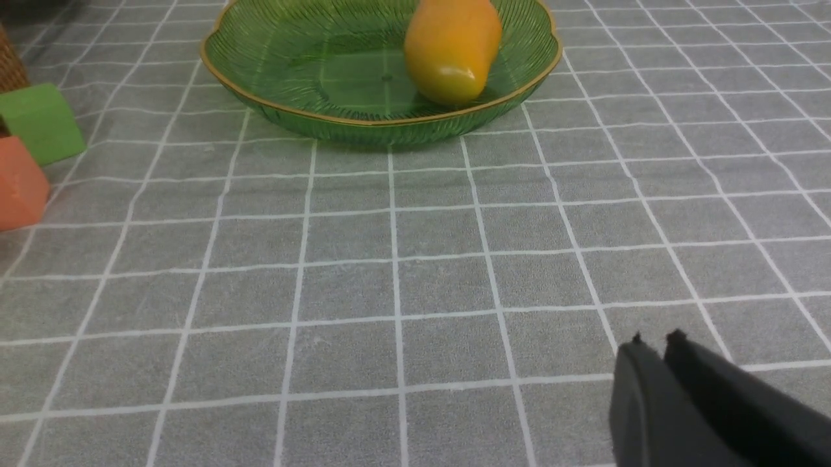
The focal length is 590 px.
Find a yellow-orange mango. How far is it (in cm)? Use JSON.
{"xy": [454, 31], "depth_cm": 37.7}
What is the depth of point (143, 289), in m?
0.285
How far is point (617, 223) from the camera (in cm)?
32.0
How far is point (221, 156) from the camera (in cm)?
36.7
